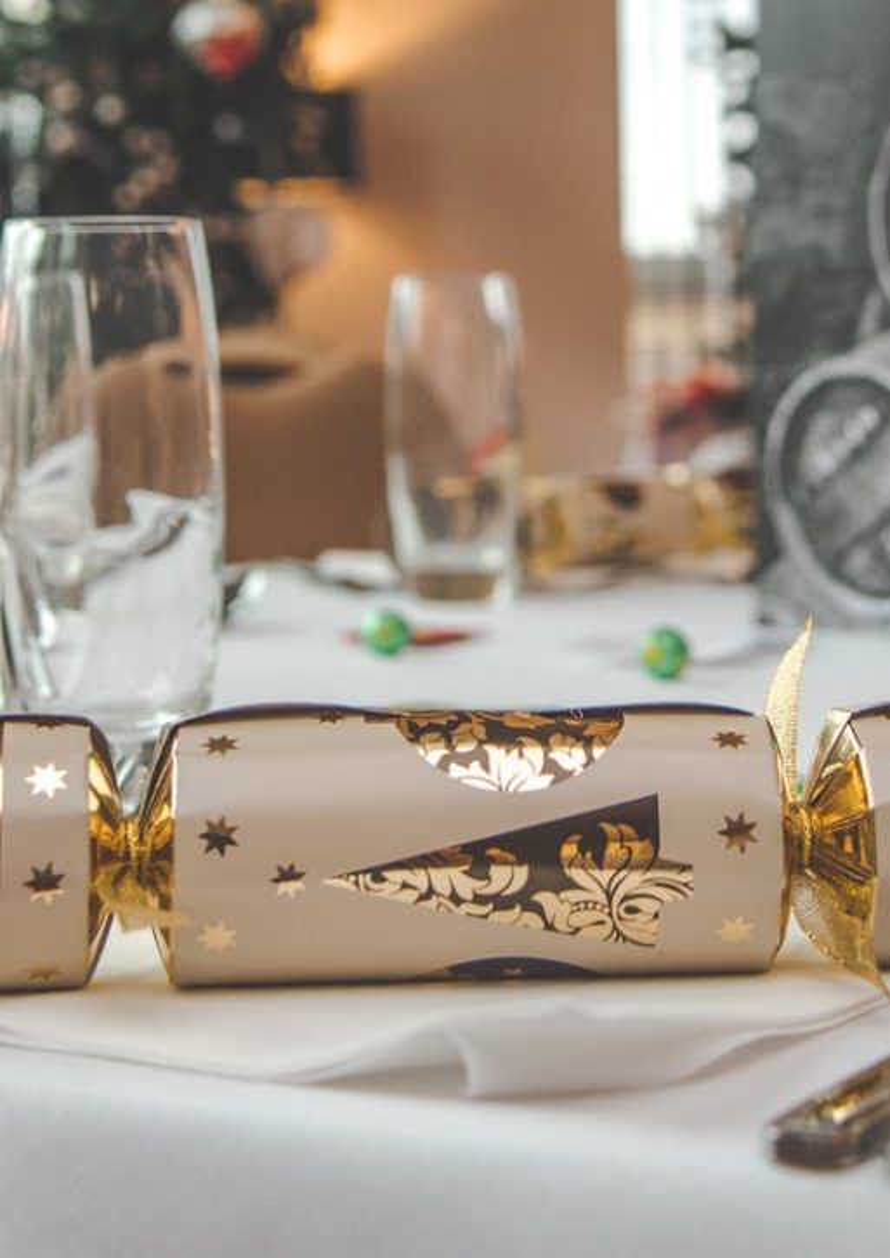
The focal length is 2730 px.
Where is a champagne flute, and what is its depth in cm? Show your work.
Position in the image: (455, 432)
Opposite edges: (451, 273), (458, 599)
Size in the image = sqrt((458 - 451)^2 + (599 - 273)^2) = 326 px
True size ≈ 13.1 cm
Distance from the camera = focal length * true size / size in the image = 2730 * 13.1 / 326 = 109.7 cm
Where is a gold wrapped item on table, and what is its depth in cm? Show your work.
Position in the image: (637, 524)
Opposite edges: (524, 530), (753, 519)
Size in the image = sqrt((753 - 524)^2 + (530 - 519)^2) = 229 px
True size ≈ 9.9 cm
Distance from the camera = focal length * true size / size in the image = 2730 * 9.9 / 229 = 118.0 cm
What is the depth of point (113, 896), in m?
0.589
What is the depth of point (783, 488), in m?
0.947
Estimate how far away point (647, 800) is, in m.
0.595
